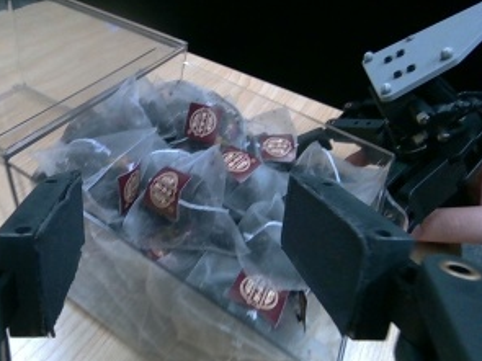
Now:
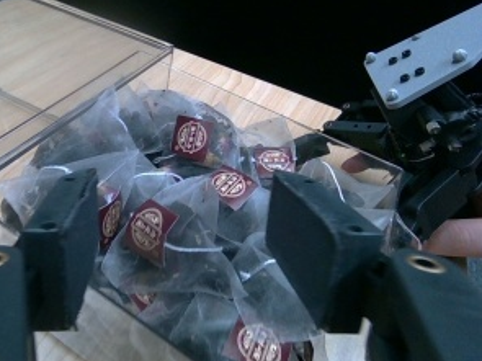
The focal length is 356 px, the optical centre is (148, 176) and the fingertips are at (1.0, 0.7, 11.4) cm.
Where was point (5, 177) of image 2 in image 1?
[41, 147]
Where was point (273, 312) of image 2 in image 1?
[272, 267]
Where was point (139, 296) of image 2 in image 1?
[155, 251]
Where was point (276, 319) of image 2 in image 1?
[275, 272]
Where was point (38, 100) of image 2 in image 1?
[59, 95]
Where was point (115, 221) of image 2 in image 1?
[134, 188]
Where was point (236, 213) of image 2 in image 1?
[241, 185]
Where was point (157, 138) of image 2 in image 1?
[171, 124]
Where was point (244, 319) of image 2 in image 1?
[246, 271]
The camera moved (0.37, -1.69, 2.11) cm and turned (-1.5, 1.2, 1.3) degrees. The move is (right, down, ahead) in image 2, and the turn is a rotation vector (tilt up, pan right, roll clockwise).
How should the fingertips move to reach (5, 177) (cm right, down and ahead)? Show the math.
Same point in image 1: (41, 147)
Lens distortion: small
Corrected for the turn = (41, 147) rotated by (1.5, -1.2, -1.3) degrees = (32, 140)
Shift in y = 140 − 177 = -37 px
Pixels from centre = 140 − 176 = -36 px
Depth = (focal length × move down − pixels from centre × move ahead) / shift = (356 × (-1.69) − (-36) × 2.11) / (-37) = (-601.64 − (-75.96)) / (-37) = -525.68 / (-37) = 14.2 cm
Right of the camera = (x − centre x) × depth / focal length = (5 − 148) × 14.2 / 356 = -5.7 cm
Down from the camera = (y − centre y) × depth / focal length = (177 − 176) × 14.2 / 356 = 0.0 cm
Offset = (right, down, depth) − fingertips = (-5.7, 0.0, 14.2) − (1.0, 0.7, 11.4) = (-6.7, -0.7, 2.8) cm
Would closing now pinch that exact spot? no
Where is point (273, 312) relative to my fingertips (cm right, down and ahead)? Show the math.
Same point in image 1: (272, 267)
Lens distortion: small
Corrected for the turn = (272, 267) rotated by (1.5, -1.2, -1.3) degrees = (265, 254)
Shift in y = 254 − 312 = -58 px
Pixels from centre = 254 − 176 = 78 px
Depth = (focal length × move down − pixels from centre × move ahead) / shift = (356 × (-1.69) − 78 × 2.11) / (-58) = (-601.64 − 164.58) / (-58) = -766.22 / (-58) = 13.2 cm
Right of the camera = (x − centre x) × depth / focal length = (273 − 148) × 13.2 / 356 = 4.6 cm
Down from the camera = (y − centre y) × depth / focal length = (312 − 176) × 13.2 / 356 = 5.0 cm
Offset = (right, down, depth) − fingertips = (4.6, 5.0, 13.2) − (1.0, 0.7, 11.4) = (3.6, 4.3, 1.8) cm
Would closing now pinch that exact spot? no
